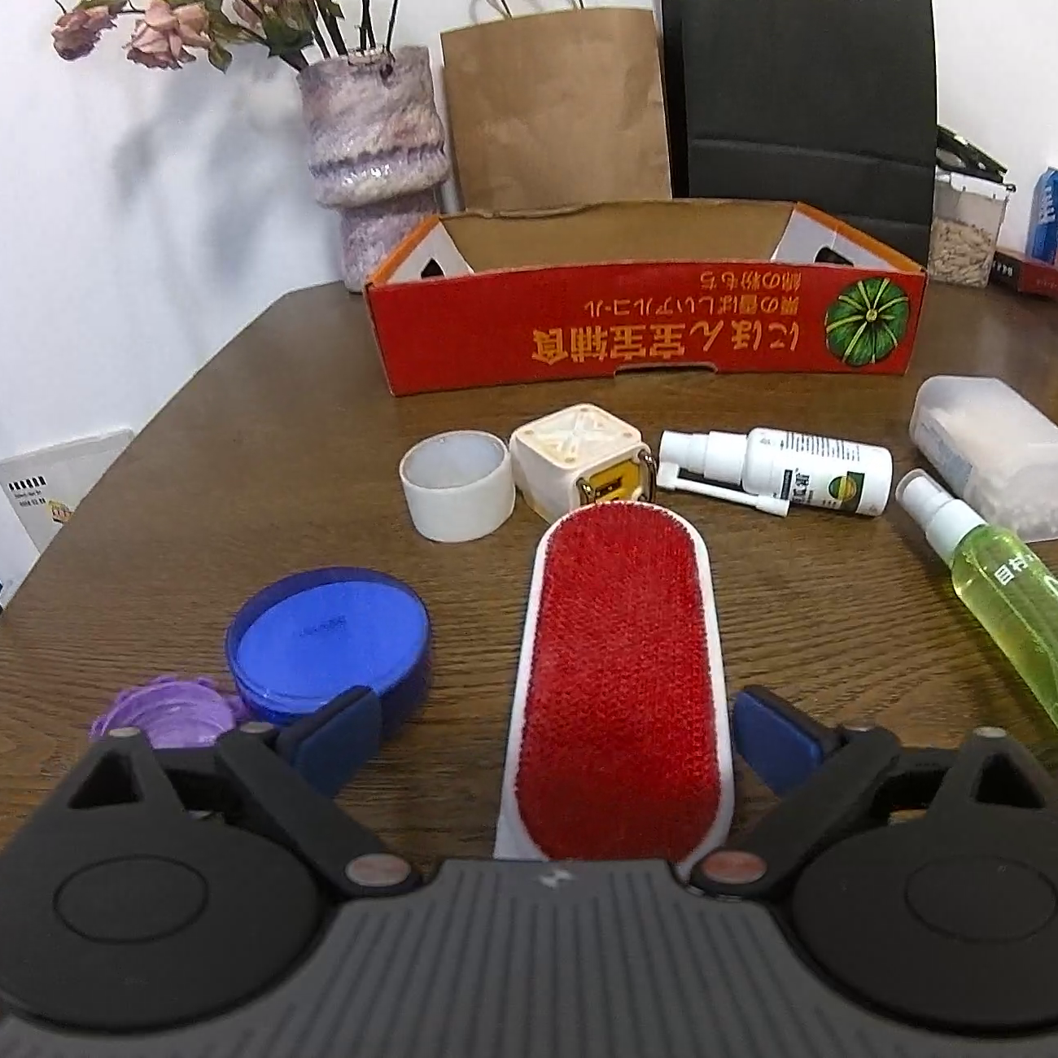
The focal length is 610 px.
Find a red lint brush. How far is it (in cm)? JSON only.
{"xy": [621, 676], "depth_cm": 14.8}
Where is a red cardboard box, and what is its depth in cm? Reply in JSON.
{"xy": [644, 334], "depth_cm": 31.7}
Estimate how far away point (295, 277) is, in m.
0.617
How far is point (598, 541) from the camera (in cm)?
18.6
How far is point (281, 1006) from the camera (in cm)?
3.6
